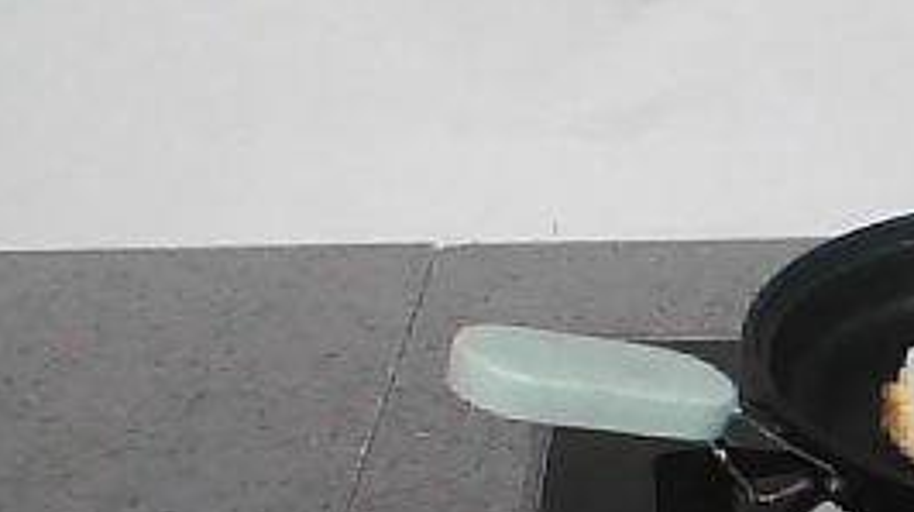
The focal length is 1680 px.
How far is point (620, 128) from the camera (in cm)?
67.9
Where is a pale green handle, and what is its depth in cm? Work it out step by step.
Pixel: (517, 372)
Edge pixels: (448, 364), (737, 402)
Size in pixels = √((737 - 448)² + (402 - 364)²) = 291 px
Real size ≈ 6.2 cm
Depth = focal length · real size / size in pixels = 1680 · 6.2 / 291 = 35.8 cm
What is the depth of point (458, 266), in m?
0.686
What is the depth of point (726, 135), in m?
0.680
